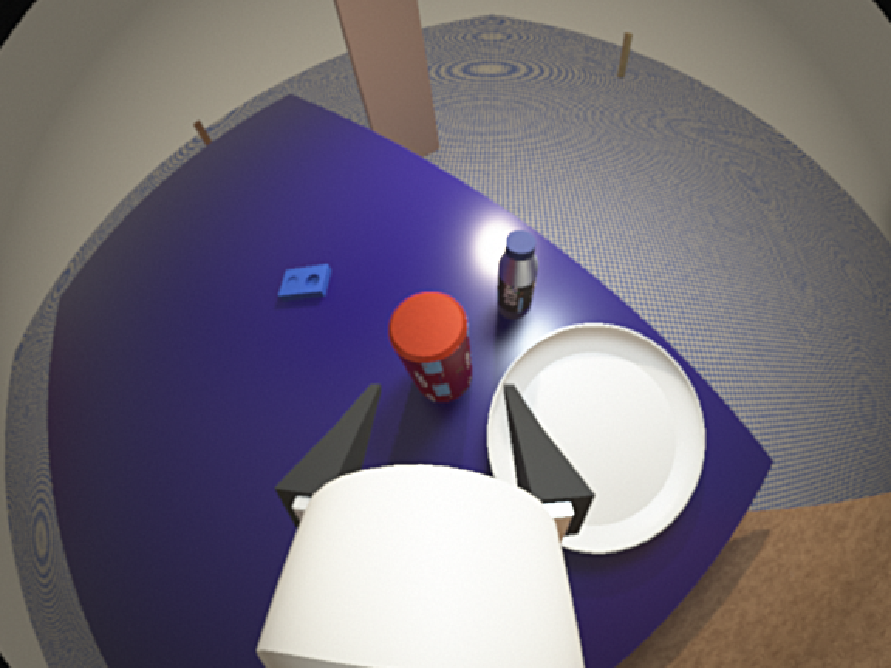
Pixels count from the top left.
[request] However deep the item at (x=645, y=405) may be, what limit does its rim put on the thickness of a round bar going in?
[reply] 241 millimetres.
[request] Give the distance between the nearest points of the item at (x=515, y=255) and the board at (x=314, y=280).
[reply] 235 millimetres.
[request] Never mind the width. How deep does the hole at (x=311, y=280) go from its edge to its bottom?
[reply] 9 millimetres.
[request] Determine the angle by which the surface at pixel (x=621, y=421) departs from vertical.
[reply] 90 deg.
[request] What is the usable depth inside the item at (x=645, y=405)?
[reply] 23 millimetres.
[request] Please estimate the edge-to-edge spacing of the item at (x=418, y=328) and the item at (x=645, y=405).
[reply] 32 millimetres.
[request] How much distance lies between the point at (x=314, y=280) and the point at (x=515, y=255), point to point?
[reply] 297 millimetres.
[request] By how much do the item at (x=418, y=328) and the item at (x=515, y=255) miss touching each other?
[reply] 70 millimetres.
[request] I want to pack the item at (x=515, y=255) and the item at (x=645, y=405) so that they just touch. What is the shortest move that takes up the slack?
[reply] 45 millimetres.
